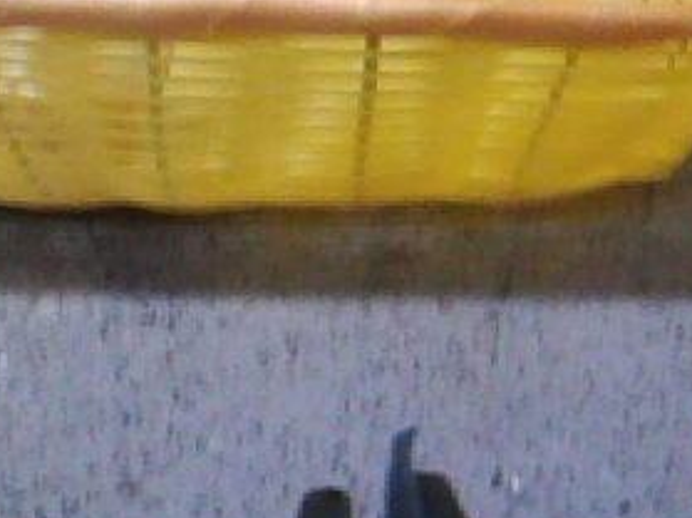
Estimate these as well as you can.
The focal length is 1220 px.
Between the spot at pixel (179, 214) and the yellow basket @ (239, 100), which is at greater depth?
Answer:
The spot at pixel (179, 214) is farther.
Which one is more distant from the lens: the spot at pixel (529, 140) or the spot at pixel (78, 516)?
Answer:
The farther one is the spot at pixel (529, 140).
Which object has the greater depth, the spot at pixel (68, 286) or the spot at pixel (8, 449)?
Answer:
The spot at pixel (68, 286) is further away.
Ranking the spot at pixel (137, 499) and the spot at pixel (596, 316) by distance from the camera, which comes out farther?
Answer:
That's the spot at pixel (596, 316).
